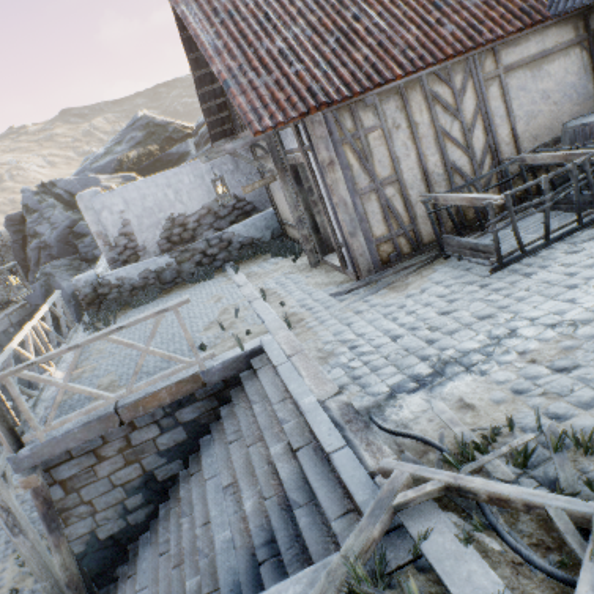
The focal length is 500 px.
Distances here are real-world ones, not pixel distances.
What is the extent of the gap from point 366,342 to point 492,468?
9.45ft

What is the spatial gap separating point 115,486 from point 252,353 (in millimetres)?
2971

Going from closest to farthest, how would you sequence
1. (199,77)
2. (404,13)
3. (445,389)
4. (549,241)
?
1. (445,389)
2. (549,241)
3. (404,13)
4. (199,77)

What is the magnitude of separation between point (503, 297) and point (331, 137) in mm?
3586

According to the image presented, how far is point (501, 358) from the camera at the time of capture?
521 centimetres

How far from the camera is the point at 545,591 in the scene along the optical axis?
2959mm

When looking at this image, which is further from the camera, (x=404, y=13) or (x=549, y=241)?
(x=404, y=13)

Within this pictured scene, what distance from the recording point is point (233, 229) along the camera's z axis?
45.0ft

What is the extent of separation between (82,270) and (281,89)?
51.1 ft

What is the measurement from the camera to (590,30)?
28.4ft

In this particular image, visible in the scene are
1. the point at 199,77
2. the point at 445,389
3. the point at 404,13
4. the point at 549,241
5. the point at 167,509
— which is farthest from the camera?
the point at 199,77

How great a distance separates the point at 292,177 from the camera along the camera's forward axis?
33.0 feet

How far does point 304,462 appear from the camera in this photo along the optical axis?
16.6 ft

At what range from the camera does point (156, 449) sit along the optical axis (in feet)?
26.0

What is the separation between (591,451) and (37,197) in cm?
2473

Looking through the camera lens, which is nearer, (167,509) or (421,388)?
(421,388)

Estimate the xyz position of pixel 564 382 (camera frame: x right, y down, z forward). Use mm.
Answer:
(2357, 742, 4542)

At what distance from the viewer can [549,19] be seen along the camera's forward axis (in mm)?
8330

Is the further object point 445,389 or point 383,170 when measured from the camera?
point 383,170

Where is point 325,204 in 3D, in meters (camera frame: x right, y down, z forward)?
(0.49, -1.66, 8.88)

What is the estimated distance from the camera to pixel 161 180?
1361cm

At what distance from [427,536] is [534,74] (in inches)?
320

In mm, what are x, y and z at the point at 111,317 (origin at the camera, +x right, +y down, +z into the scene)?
(-4942, 523, 13250)
